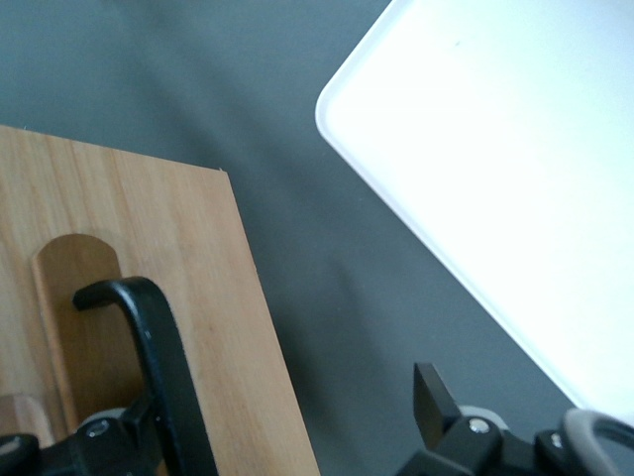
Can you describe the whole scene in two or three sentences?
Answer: A pale wooden object with a rounded, elongated shape in its face is at the left, and a smooth white item with a rounded corner is at the upper right. Both are seen against a plain grey-blue surface. Black gripper parts with screws reach in from the bottom edge.
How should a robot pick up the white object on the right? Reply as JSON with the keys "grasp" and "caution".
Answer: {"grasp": "hold it by its edge", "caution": "grip gently and keep it level while lifting"}
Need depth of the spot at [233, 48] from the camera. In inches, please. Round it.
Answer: Maybe 17 in.
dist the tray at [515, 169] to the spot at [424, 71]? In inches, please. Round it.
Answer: Looks like 5 in.
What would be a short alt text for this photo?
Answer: Gripper above wooden and white objects
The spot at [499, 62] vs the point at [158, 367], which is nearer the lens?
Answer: That would be the point at [158, 367].
